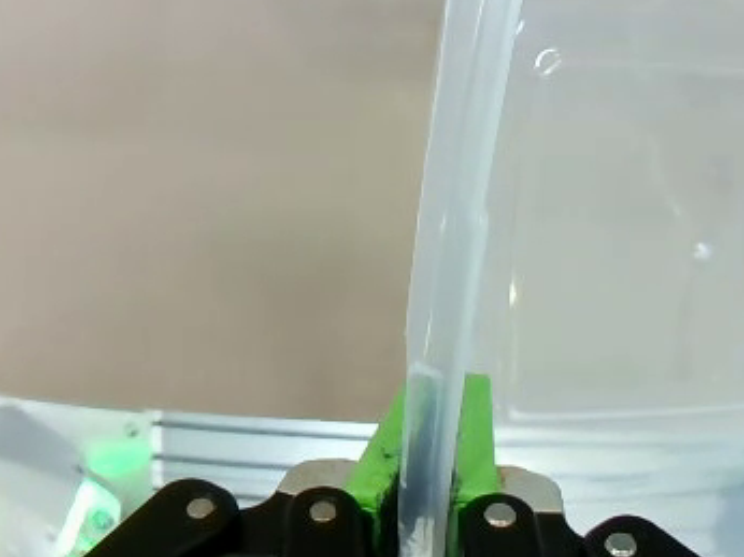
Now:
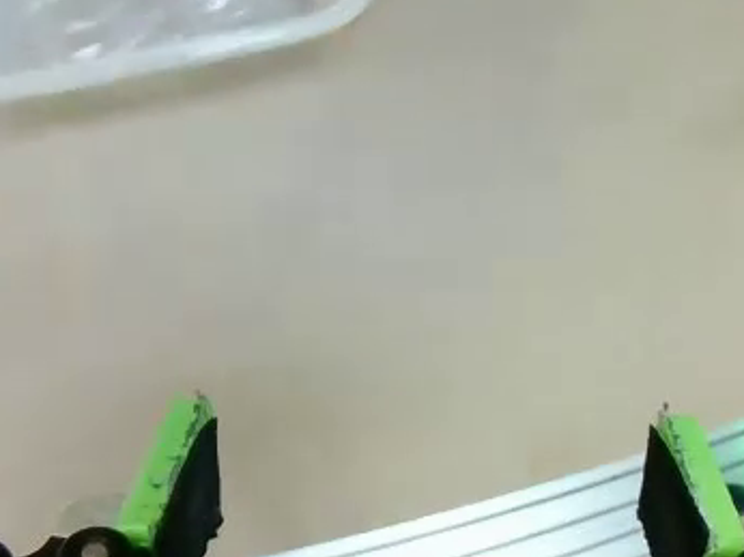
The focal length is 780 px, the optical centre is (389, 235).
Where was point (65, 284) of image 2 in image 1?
[160, 69]
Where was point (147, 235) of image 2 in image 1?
[265, 39]
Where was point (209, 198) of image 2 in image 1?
[345, 18]
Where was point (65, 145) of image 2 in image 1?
out of view
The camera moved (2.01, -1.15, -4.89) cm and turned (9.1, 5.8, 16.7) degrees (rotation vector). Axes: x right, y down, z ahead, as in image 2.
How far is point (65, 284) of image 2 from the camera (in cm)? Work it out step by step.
Match in image 1: (160, 69)
Lens distortion: too large to triangulate
Depth by eye: about 42.1 cm
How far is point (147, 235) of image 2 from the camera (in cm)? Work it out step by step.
Match in image 1: (265, 39)
Lens distortion: too large to triangulate
Depth by eye: about 43.1 cm
